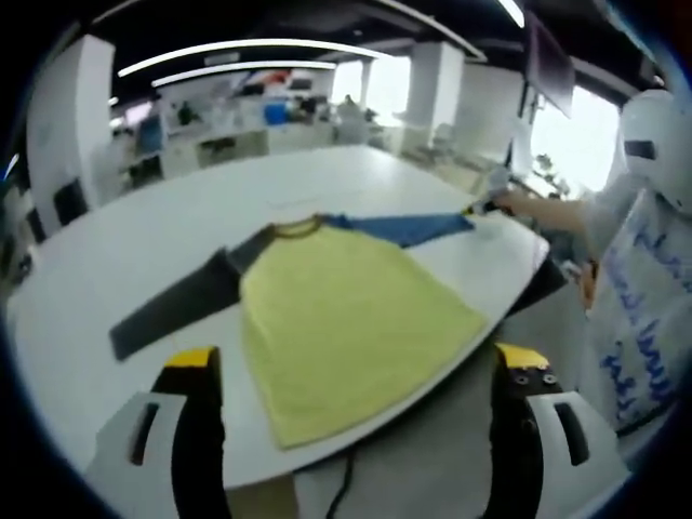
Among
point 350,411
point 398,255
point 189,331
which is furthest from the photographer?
point 398,255

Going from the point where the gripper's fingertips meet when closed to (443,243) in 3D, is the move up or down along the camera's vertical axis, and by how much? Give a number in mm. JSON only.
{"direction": "up", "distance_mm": 74}

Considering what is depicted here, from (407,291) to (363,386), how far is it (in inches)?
7.59

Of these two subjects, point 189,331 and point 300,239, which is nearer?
point 189,331

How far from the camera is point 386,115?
174.83 inches

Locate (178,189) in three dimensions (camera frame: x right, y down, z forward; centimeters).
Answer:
(-70.2, -25.4, 70.1)

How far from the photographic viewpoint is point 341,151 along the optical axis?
1159mm

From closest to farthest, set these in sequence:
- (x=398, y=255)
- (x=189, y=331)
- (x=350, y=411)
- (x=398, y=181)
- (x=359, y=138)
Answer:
1. (x=350, y=411)
2. (x=189, y=331)
3. (x=398, y=255)
4. (x=398, y=181)
5. (x=359, y=138)

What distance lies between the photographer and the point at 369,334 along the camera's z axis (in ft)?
1.064

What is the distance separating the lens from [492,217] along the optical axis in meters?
0.702

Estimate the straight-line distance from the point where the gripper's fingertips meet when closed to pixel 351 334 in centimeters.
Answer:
20.9

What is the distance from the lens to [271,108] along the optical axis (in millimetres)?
2053

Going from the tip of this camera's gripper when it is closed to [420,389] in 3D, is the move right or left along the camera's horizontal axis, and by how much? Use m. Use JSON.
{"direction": "right", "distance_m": 0.090}

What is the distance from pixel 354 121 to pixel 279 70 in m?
3.894

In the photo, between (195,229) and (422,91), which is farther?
(422,91)

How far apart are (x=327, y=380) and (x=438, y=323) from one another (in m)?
0.198

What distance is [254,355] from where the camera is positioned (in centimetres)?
27.5

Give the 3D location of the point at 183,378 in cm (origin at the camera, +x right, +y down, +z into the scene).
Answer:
(-6.7, 4.9, 6.1)

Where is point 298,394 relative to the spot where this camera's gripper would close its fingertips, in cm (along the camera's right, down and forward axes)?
(-6.6, 12.4, 11.8)

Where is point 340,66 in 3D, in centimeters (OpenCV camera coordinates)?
(-34.5, -453.2, 424.0)

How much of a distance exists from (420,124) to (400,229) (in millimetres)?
4346

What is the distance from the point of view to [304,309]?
35.0 cm

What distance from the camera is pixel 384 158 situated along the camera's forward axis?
1134 mm

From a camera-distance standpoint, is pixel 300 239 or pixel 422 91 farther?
pixel 422 91

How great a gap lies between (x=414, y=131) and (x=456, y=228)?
3.611 meters

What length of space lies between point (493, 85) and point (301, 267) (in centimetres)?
532.3

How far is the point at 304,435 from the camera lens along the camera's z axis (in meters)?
0.200
